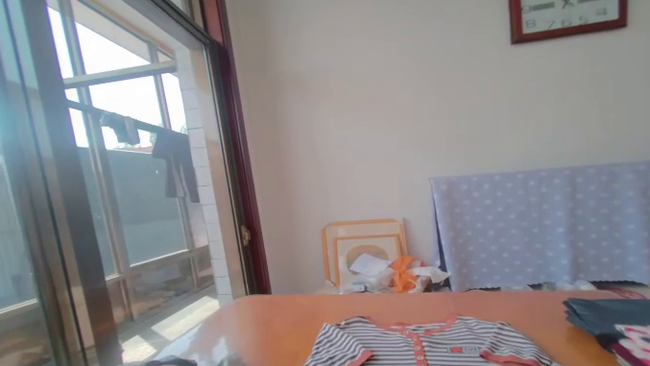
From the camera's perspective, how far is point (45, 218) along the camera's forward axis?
2.628ft

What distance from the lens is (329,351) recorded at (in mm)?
601

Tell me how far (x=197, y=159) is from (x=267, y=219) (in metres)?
0.613

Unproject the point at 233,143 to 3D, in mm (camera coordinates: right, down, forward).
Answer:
(-469, -253, 1651)

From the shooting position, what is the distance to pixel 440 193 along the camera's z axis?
57.45 inches

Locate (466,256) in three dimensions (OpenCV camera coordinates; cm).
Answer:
(69.9, 49.0, 143.0)

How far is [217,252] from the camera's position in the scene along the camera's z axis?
5.632 ft

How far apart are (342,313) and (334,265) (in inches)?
34.45

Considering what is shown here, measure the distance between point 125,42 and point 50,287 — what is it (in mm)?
3164

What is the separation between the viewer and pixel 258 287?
165.8 centimetres

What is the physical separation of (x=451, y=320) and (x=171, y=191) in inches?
106.80

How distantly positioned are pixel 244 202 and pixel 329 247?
0.602 metres

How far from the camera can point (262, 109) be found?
6.801 ft

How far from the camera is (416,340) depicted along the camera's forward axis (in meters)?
0.616

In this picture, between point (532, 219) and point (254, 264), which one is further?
point (254, 264)

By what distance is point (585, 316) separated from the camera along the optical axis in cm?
58.3

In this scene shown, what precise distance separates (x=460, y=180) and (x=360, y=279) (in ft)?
2.826

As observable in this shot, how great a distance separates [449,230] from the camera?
142.6 centimetres

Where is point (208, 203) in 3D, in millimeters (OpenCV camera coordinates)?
(-643, 163, 1716)
